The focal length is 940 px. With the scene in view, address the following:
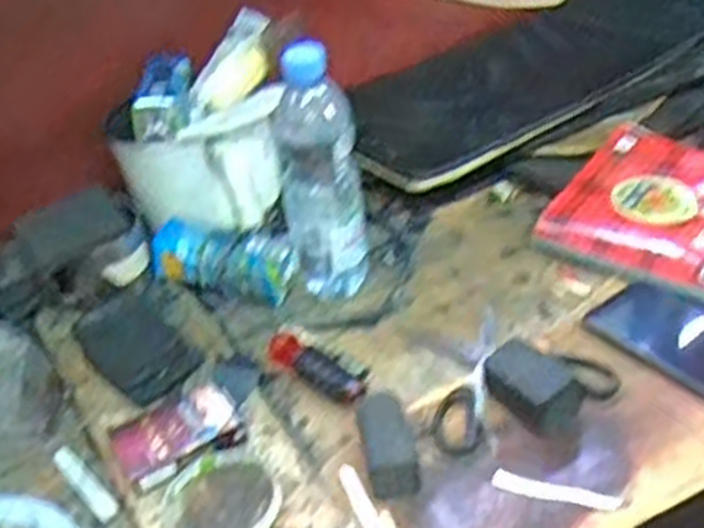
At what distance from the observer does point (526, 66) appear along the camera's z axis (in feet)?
3.364

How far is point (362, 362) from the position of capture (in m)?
0.774

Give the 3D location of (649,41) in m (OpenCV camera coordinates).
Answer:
(0.326, -0.244, 1.035)

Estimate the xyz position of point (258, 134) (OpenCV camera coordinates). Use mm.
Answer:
(-89, -124, 896)

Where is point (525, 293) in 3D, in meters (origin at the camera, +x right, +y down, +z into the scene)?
(0.156, 0.027, 0.845)

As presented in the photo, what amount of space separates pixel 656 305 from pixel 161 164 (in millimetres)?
466

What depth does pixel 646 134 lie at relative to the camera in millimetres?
914

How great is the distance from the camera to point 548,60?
103.3cm

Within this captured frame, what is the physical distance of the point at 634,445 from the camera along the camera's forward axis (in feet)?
2.227

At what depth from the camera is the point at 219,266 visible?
2.768ft

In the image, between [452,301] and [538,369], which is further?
[452,301]

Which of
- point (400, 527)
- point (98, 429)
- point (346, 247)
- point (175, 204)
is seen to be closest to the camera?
point (400, 527)

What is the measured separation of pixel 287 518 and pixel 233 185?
0.333 meters

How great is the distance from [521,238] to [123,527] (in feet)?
1.472

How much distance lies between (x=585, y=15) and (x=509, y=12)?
3.55 inches

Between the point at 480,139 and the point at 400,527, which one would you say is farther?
the point at 480,139

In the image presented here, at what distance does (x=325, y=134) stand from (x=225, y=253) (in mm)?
151

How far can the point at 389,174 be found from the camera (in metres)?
0.895

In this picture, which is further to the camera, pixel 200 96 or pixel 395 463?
pixel 200 96

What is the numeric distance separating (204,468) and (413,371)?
0.614ft

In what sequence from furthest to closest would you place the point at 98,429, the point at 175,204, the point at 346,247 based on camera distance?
the point at 175,204 > the point at 346,247 > the point at 98,429

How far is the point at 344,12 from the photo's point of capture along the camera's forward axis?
1029 mm

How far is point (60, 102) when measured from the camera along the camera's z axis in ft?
3.156
